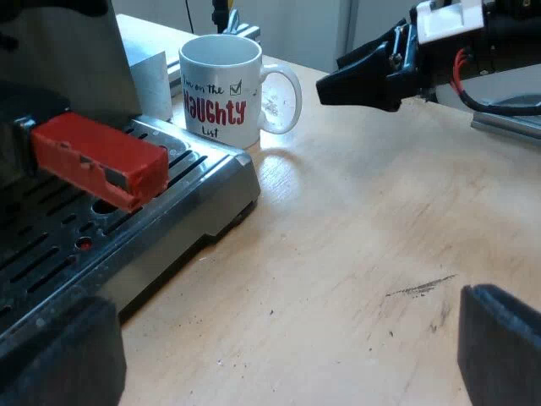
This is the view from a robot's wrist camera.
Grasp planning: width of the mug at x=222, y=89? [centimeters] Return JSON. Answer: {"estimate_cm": 10.7}
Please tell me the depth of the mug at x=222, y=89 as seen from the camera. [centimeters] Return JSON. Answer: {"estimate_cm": 48.7}
